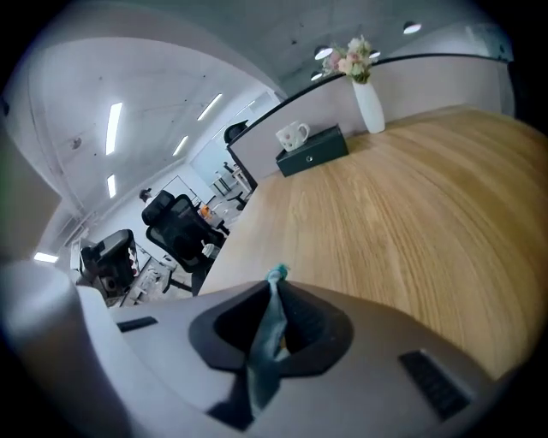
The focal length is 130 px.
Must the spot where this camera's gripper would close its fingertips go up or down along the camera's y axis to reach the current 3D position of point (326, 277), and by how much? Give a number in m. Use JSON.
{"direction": "down", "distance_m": 0.026}

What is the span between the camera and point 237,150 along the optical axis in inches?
23.22

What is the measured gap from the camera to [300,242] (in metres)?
0.21

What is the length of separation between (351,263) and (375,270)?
0.03 m

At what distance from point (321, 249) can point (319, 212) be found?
0.08 m

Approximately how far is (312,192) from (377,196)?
14.6 cm

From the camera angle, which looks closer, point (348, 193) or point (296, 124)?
point (348, 193)

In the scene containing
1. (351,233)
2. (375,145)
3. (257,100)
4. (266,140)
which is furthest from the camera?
(257,100)

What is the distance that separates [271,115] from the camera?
1.493ft

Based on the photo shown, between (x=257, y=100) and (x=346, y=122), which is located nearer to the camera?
(x=346, y=122)

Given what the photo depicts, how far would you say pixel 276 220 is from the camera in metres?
0.31

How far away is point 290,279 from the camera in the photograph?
6.83 inches

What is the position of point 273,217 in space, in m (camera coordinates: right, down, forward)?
(-0.002, 0.005, 0.325)

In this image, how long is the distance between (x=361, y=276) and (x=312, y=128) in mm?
545

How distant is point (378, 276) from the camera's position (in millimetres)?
110

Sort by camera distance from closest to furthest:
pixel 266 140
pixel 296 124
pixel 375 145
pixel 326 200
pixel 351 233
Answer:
pixel 351 233 < pixel 326 200 < pixel 375 145 < pixel 296 124 < pixel 266 140

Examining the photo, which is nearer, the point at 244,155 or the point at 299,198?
the point at 299,198

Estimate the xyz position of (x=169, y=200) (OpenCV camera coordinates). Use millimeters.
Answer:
(-940, -136, 970)

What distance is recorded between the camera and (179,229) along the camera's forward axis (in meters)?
0.99

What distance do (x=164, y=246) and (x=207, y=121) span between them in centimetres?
553.7

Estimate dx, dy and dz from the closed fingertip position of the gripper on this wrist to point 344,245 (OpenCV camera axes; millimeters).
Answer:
(106, -12, 59)

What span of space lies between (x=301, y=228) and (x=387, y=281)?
159 millimetres

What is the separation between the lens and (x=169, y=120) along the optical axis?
10.015 ft

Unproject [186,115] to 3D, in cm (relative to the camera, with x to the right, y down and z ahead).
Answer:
(-323.1, -367.2, 345.1)

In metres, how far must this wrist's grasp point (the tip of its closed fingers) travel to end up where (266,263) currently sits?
0.12

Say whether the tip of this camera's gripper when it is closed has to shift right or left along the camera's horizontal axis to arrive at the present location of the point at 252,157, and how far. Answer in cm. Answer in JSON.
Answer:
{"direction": "left", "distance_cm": 10.3}

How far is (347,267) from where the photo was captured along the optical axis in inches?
5.54
